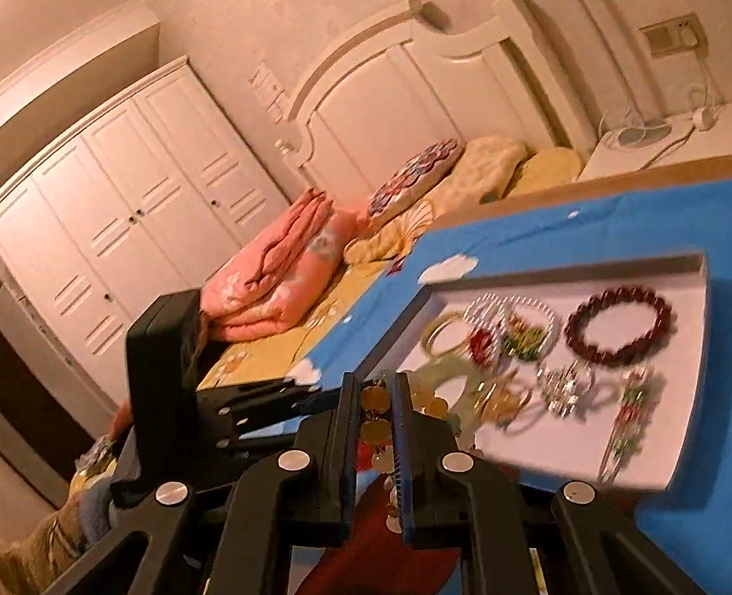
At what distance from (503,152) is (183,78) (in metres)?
2.184

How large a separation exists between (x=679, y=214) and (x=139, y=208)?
2.457 metres

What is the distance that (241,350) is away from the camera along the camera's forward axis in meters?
1.378

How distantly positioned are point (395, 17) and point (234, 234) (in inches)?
66.69

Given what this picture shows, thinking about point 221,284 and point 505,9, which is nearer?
point 505,9

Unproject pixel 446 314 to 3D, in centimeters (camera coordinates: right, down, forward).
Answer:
(8.2, 1.7, 39.5)

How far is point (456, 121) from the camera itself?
1202 mm

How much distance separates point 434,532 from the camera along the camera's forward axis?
6.3 centimetres

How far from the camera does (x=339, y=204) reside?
6.748 ft

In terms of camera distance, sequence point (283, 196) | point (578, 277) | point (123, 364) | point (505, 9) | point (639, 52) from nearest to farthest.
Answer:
point (578, 277) → point (639, 52) → point (505, 9) → point (123, 364) → point (283, 196)

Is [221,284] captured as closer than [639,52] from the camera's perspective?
No

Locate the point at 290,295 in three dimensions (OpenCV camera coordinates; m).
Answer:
(-0.236, -0.007, 1.217)

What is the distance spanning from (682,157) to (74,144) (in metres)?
2.799

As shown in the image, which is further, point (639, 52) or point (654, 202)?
point (639, 52)

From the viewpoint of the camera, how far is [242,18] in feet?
4.969

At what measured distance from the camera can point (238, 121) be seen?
7.415ft

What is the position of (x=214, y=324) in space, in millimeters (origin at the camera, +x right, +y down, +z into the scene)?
(-615, 110, 1502)

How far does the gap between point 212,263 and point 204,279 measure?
0.113 m

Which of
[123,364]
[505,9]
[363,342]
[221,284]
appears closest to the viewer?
[363,342]

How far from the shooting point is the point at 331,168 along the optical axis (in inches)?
74.05

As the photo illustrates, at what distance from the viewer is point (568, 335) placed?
0.259 metres

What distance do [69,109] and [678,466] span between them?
3218 mm

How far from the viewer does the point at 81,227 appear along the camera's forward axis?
184.2cm
